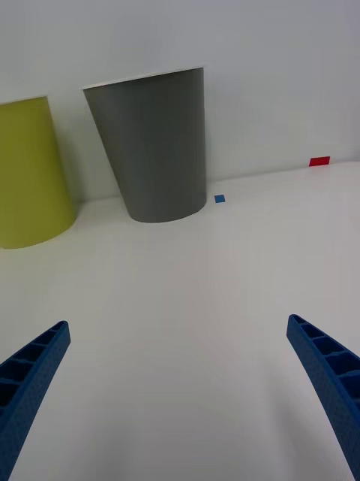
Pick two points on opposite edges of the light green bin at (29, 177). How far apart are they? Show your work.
True size ≈ 24.2 cm
Opposite edges: (38, 98), (38, 243)
Apparent size = 243 − 98 = 145 px
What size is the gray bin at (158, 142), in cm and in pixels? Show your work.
True size ≈ 23.0 cm
Opposite edges: (142, 76), (166, 222)
Apparent size = √((166 − 142)² + (222 − 76)²) = 148 px
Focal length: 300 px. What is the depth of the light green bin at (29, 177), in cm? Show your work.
Distance = focal length × true size ÷ apparent size = 300 × 24.2 ÷ 145 = 50.1 cm
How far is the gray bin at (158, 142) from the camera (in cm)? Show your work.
Distance = focal length × true size ÷ apparent size = 300 × 23.0 ÷ 148 = 46.6 cm
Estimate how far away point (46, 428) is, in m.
0.229
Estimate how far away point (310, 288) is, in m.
0.321
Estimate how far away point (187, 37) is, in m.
0.525
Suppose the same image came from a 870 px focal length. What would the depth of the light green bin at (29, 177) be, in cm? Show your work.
Distance = focal length × true size ÷ apparent size = 870 × 24.2 ÷ 145 = 145.2 cm
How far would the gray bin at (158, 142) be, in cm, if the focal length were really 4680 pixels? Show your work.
Distance = focal length × true size ÷ apparent size = 4680 × 23.0 ÷ 148 = 727.3 cm
